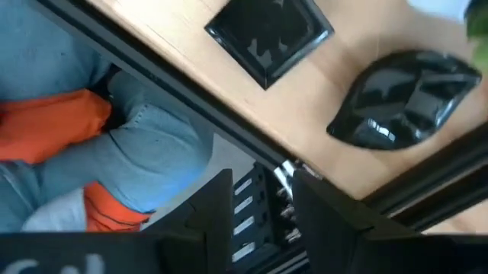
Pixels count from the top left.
Move the end effector until it points at the small square plate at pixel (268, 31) — how far in each direction, sideways and vertical (centimetres)? Leave out the unit. Use signs: + is left and up. Answer: -0.7, 6.4
Would the glossy black dish at pixel (409, 90) remain out ahead of the end effector after it moves 20 cm forward? Return a boolean. Answer: False
What translation, sideways and vertical only, points the jaws at the glossy black dish at pixel (409, 90) (centimetres)? Leave out the unit. Use signs: + is left and up. Answer: -10.9, 2.5
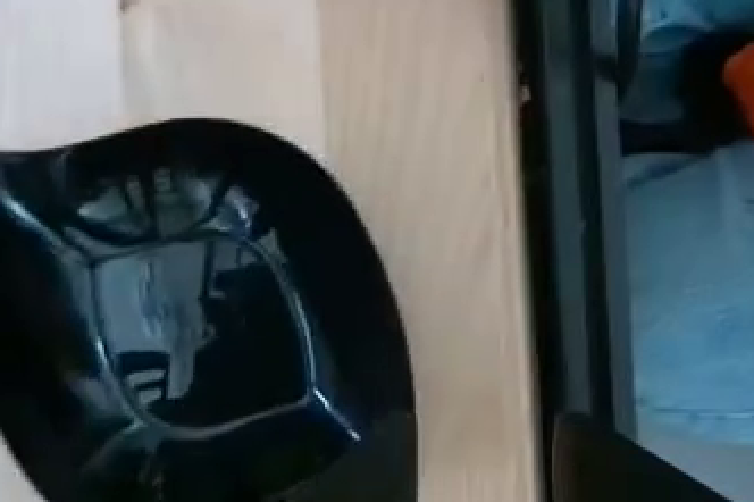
Would the glossy black mini shaped plate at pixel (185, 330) remain out ahead of the end effector after it moves 2.8 cm forward? Return a boolean. Answer: True
